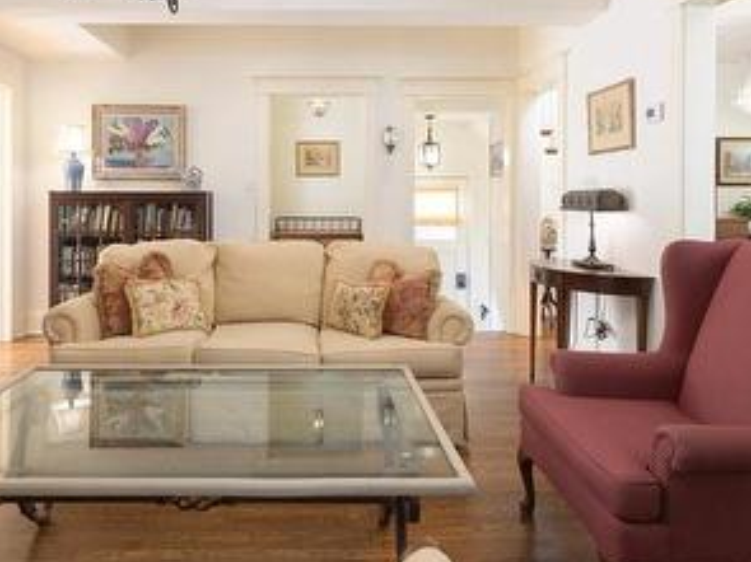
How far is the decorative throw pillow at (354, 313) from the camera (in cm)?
321.9
